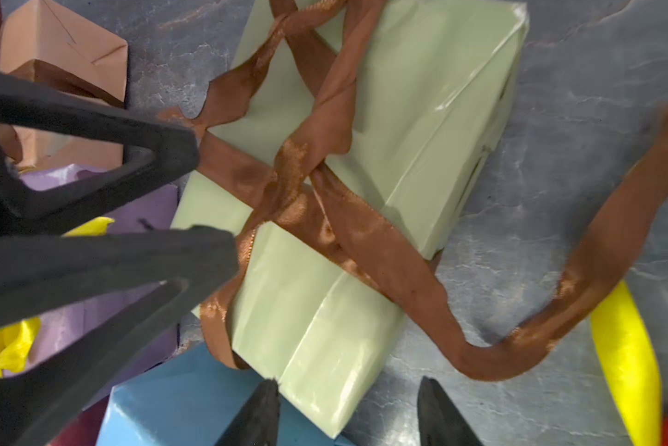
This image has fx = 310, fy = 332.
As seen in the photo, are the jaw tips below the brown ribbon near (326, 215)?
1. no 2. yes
2
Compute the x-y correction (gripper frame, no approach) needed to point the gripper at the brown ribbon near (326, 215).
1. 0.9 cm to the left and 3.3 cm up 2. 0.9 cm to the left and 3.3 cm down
1
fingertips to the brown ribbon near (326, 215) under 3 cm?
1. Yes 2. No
2
